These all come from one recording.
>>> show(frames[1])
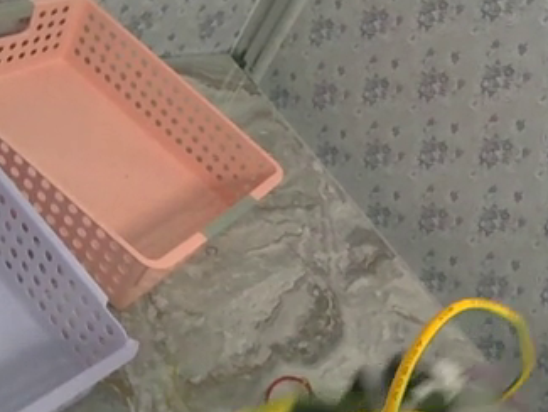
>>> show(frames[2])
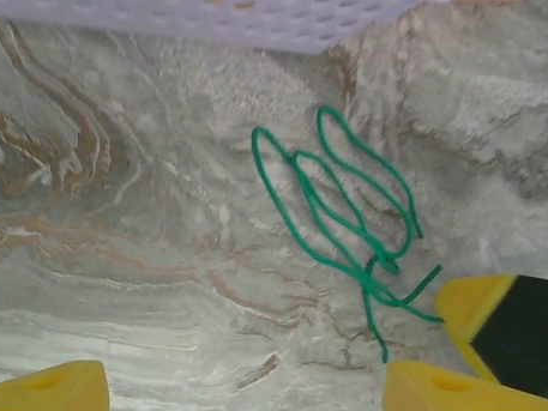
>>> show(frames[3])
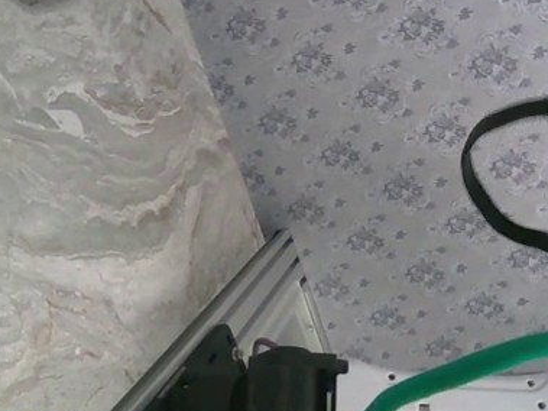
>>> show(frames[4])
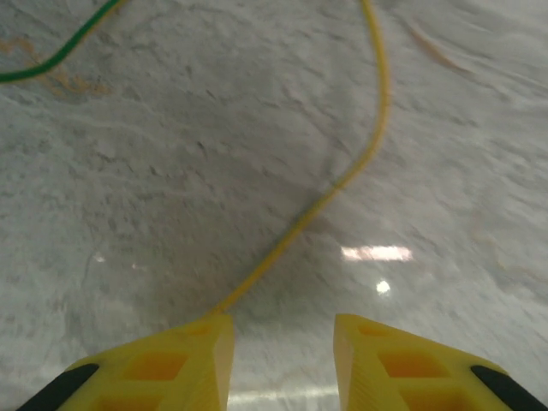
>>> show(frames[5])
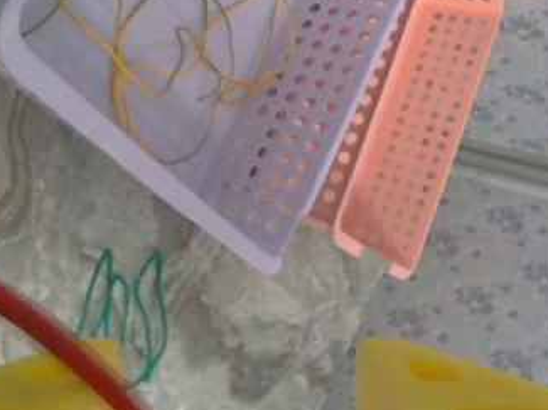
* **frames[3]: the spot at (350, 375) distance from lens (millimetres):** 419
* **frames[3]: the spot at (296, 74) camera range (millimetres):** 684
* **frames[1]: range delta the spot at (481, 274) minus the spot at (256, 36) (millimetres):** -137
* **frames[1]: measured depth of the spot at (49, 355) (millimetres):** 537
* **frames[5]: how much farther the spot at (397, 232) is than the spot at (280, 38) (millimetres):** 183
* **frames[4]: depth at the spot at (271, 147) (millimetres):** 89
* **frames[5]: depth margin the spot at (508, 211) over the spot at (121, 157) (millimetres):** 623
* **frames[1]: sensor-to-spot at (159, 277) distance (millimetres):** 585
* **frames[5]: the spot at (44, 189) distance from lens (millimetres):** 343
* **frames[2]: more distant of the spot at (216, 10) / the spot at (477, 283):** spot at (477, 283)
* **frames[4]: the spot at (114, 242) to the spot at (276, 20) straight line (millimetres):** 70
